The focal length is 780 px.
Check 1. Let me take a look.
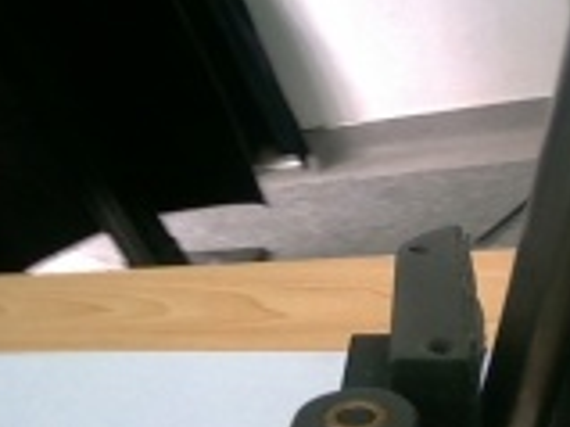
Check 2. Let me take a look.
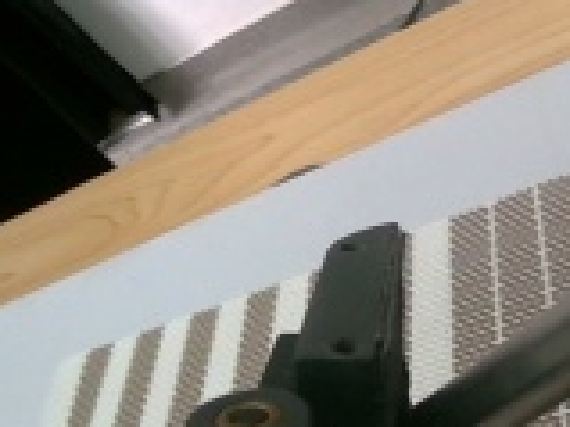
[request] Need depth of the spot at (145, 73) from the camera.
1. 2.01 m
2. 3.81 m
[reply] 1. 2.01 m
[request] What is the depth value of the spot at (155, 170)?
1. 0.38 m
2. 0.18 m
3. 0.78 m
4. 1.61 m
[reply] 1. 0.38 m
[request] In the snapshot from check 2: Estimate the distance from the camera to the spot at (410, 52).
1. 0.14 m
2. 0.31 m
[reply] 2. 0.31 m
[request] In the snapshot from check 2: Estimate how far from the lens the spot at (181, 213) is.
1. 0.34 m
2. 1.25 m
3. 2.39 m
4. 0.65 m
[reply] 1. 0.34 m
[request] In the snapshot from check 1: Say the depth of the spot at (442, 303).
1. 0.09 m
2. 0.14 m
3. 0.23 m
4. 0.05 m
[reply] 1. 0.09 m
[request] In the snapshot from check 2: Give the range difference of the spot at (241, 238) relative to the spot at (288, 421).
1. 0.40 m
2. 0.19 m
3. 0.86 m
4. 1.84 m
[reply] 2. 0.19 m
